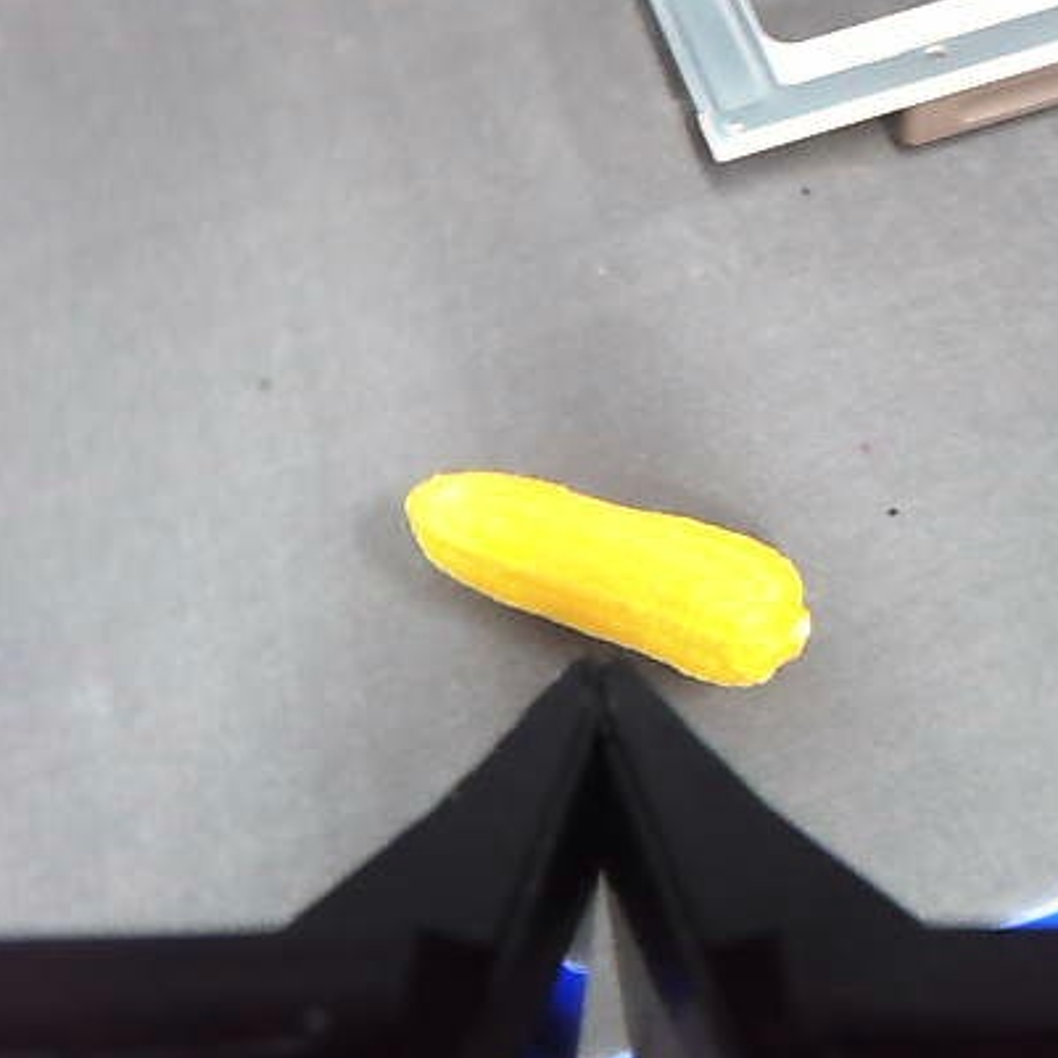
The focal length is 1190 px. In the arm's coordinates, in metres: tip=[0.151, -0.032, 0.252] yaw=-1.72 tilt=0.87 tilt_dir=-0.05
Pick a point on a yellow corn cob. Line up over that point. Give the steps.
Yellow corn cob: pixel (687, 592)
Where the gripper would land: (707, 987)
Offset right in the image ≈ 0.000 m
Offset up in the image ≈ 0.100 m
Image right, in the arm's axes = (cos(yaw), sin(yaw)) = (cos(-1.72), sin(-1.72)) = (-0.149, -0.989)
Image up, in the arm's axes = (-sin(yaw), cos(yaw)) = (0.989, -0.149)
Move = offset right · image right + offset up · image up = 0.000 · (-0.149, -0.989) + 0.100 · (0.989, -0.149) = (0.099, -0.015) m
Target = tip + move = (0.151, -0.032) + (0.099, -0.015) = (0.250, -0.047) m
Distance to move = √(0.099² + (-0.015)²) = 0.100 m
Already lined up (within 0.02 m)? 0.100 ≥ 0.02, so no
